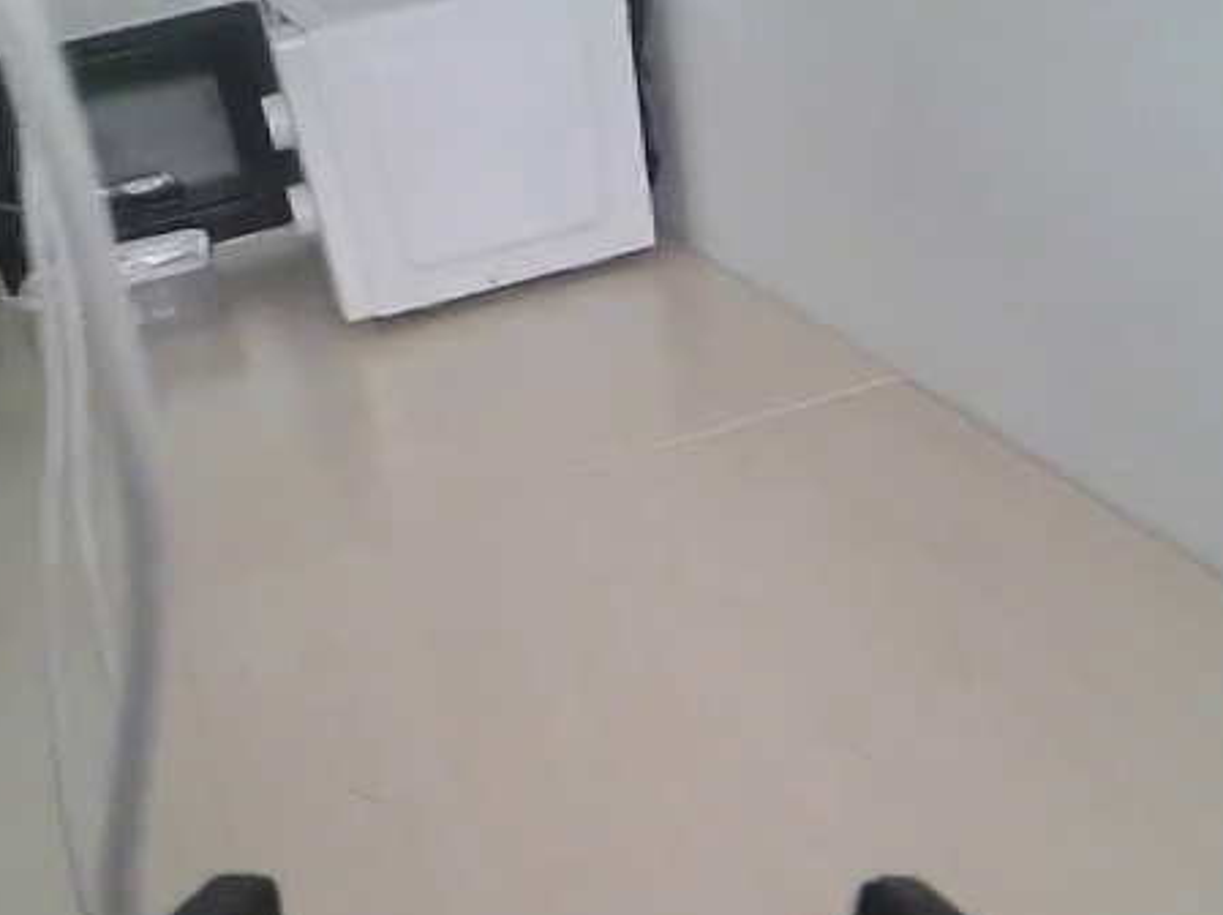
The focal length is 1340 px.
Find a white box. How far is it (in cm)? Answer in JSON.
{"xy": [472, 137], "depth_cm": 119.3}
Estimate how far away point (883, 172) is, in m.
0.889
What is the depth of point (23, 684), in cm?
78.2
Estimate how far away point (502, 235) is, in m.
1.242
